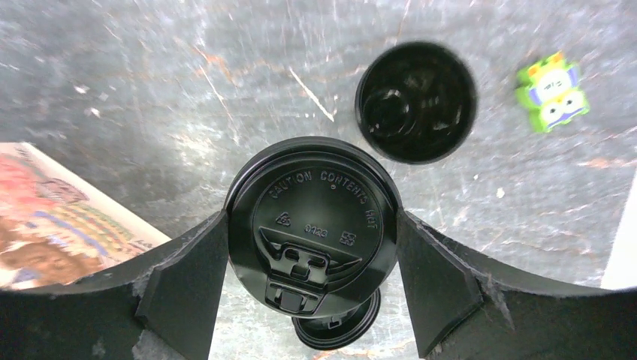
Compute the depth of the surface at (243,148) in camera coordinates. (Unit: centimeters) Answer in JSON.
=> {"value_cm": 33.8}
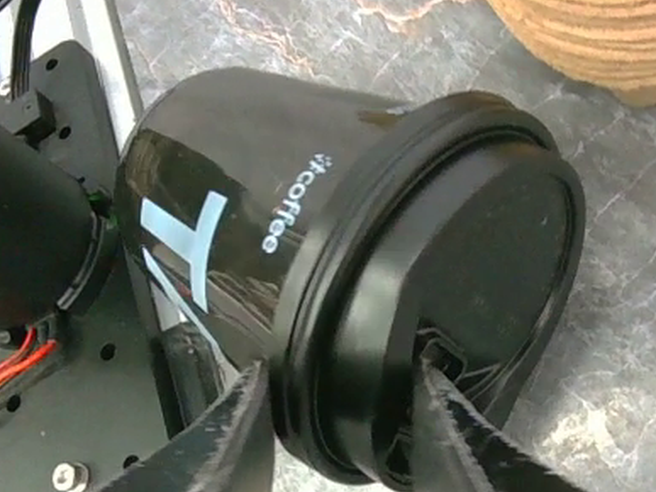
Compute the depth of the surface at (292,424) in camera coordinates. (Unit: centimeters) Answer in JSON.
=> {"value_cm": 13.8}
